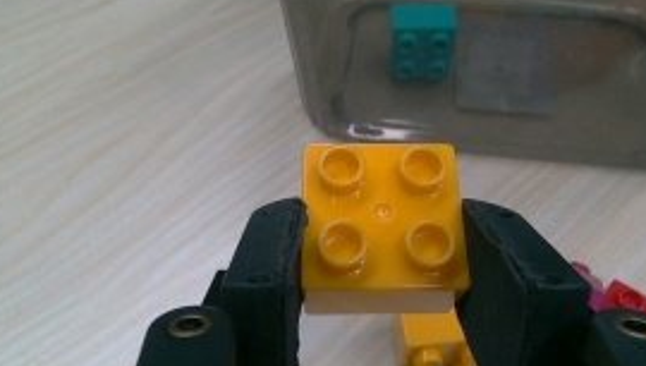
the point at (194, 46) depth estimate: 310 millimeters
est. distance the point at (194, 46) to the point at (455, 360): 228 millimeters
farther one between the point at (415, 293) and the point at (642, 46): The point at (642, 46)
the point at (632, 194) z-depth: 235 millimeters
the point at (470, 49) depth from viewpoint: 197 millimeters
